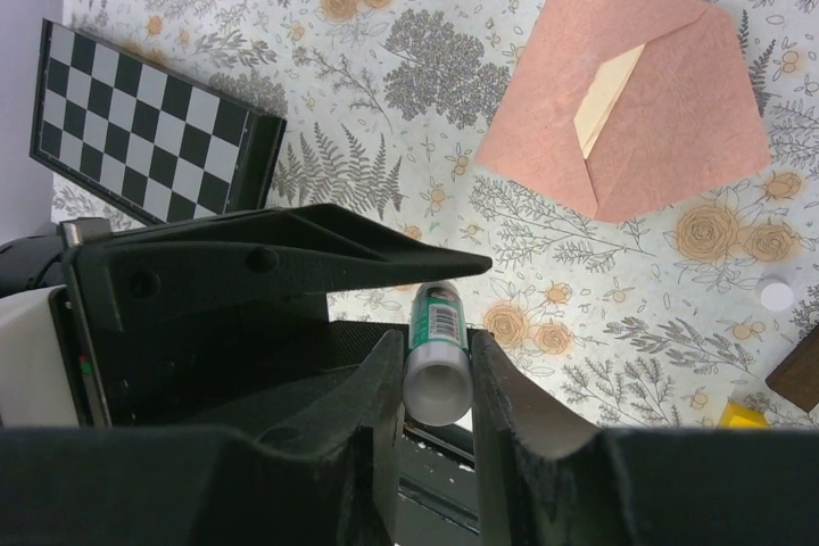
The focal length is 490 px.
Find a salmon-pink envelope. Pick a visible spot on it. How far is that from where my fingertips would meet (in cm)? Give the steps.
Where the fingertips would meet: pixel (438, 339), depth ~ 14.9 cm
Salmon-pink envelope: pixel (684, 137), depth ~ 34.6 cm
Forward = object depth - fingertip depth = 34.6 - 14.9 = 19.7 cm
Right of the fingertips ~ 17.2 cm
Down from the fingertips ~ -11.8 cm
Distance = sqrt(forward**2 + right**2 + down**2) = sqrt(19.7**2 + 17.2**2 + (-11.8)**2) = 28.7 cm
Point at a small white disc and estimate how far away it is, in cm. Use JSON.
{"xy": [772, 294], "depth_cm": 33.1}
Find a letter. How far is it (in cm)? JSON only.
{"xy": [609, 97], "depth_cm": 36.6}
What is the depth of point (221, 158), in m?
0.471
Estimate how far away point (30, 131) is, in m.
0.624
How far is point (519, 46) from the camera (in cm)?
38.7
